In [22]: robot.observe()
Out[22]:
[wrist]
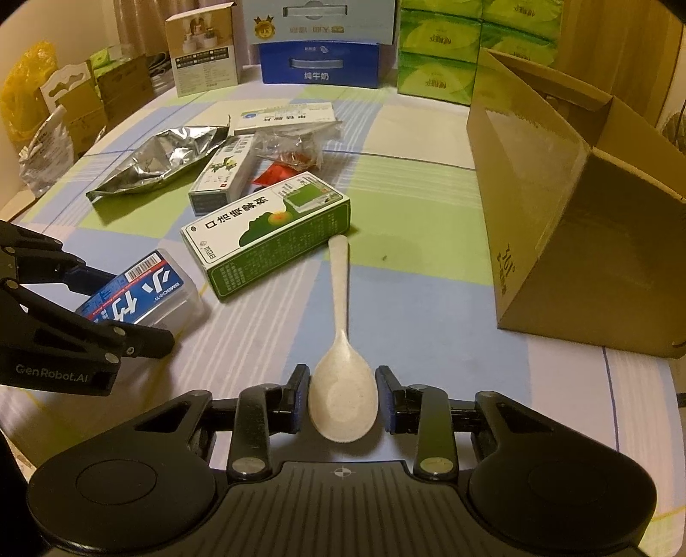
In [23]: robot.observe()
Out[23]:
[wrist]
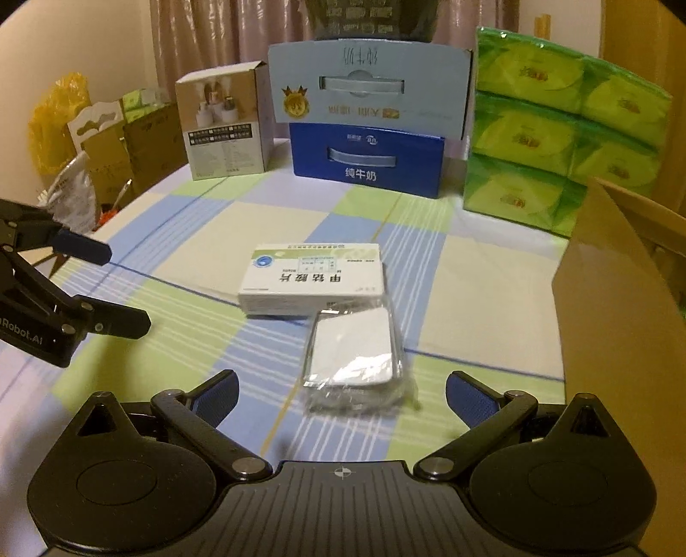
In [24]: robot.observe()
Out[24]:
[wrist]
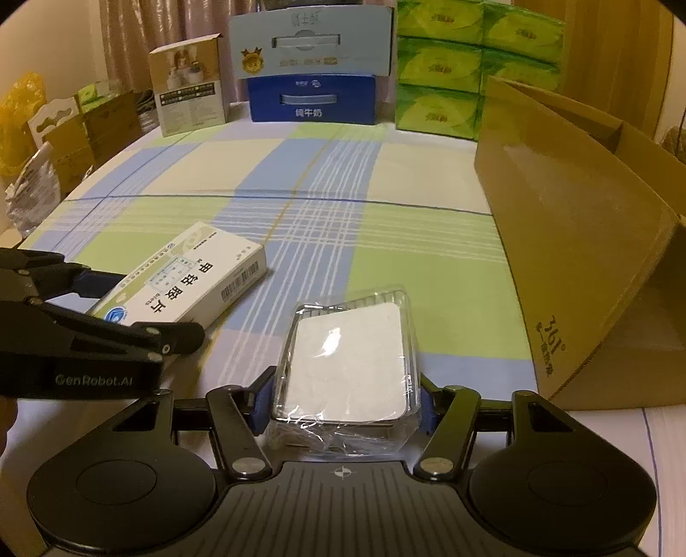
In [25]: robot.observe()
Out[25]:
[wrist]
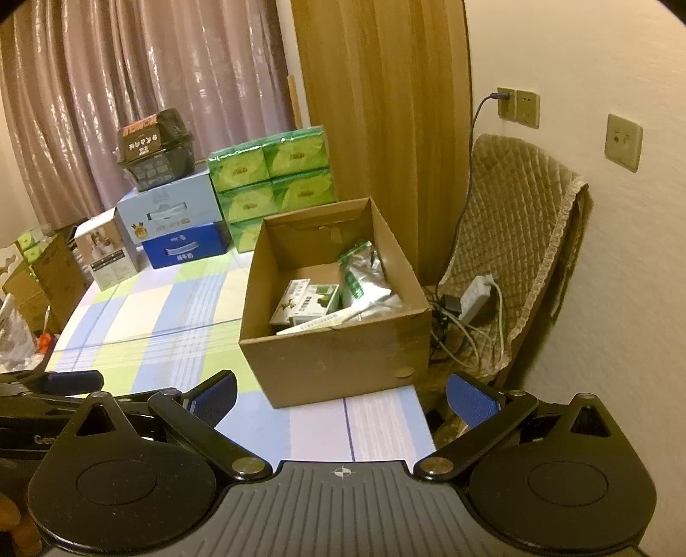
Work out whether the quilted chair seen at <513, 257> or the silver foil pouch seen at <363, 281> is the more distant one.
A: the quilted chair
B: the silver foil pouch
A
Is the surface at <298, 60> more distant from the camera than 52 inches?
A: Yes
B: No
B
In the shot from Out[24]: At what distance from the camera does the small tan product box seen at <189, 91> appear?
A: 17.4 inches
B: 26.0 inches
A
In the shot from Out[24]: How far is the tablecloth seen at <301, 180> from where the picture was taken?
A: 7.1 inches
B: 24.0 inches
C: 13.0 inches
C
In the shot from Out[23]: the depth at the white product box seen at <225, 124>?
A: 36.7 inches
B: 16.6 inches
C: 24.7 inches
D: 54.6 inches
B
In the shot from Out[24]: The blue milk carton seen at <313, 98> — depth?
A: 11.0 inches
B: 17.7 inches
B
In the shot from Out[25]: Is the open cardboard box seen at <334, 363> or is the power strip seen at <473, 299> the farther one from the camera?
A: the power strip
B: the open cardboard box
A
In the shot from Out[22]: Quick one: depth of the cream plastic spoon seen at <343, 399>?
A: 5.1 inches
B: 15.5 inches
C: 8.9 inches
A
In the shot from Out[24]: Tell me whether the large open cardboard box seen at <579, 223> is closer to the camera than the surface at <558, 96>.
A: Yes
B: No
A
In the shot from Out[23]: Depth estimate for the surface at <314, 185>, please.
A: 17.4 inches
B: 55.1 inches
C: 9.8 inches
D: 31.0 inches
A
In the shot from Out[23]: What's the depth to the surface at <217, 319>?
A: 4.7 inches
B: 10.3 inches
B
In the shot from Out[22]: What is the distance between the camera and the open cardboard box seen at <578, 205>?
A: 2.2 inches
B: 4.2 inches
B
